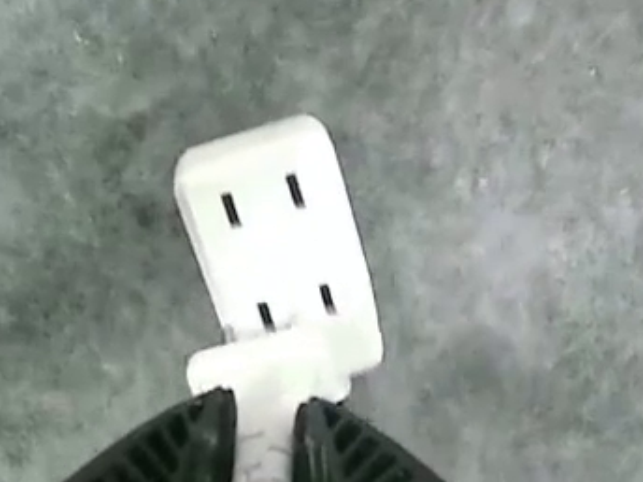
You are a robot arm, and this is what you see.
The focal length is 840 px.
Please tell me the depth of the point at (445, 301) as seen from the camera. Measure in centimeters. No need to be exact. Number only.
18
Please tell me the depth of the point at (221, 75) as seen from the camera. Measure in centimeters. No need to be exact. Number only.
16
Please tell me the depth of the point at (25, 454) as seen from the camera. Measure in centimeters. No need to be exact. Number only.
18
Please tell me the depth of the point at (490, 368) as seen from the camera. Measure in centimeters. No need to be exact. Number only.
18
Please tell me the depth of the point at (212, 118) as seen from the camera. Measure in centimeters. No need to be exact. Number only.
17
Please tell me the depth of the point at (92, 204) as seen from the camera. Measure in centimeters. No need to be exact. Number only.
17
